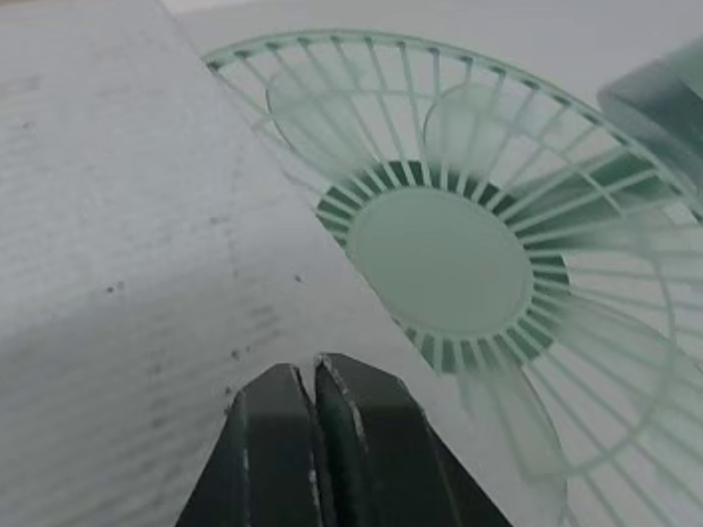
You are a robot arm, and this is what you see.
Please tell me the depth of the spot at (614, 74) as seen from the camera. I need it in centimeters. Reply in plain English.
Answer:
Seen from the camera, the spot at (614, 74) lies at a depth of 17.0 centimeters.
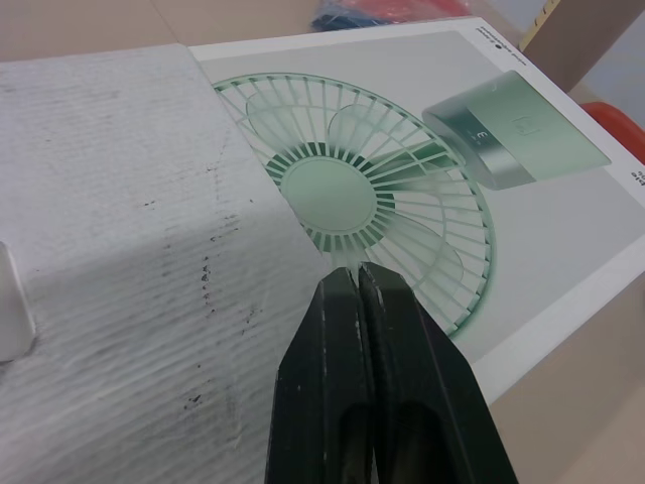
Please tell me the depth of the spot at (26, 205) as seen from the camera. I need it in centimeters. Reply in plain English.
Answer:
Seen from the camera, the spot at (26, 205) lies at a depth of 9.5 centimeters.
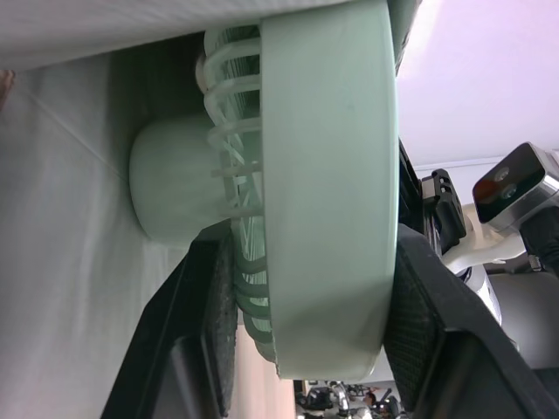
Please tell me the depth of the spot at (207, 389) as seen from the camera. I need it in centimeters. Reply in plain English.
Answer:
Seen from the camera, the spot at (207, 389) lies at a depth of 6.2 centimeters.
